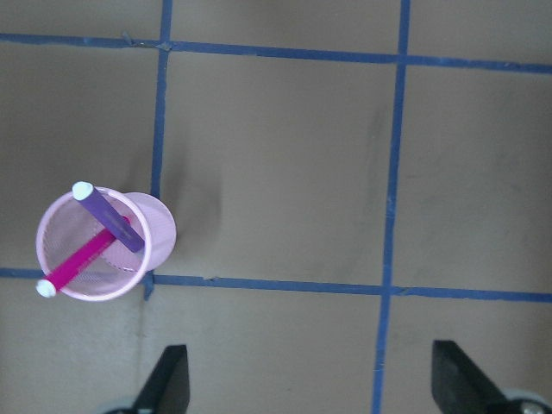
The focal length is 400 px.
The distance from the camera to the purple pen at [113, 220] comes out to 32.2cm.
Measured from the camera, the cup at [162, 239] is 35.5cm away.
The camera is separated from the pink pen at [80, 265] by 31.8cm.
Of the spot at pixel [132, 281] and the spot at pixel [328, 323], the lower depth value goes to the spot at pixel [132, 281].
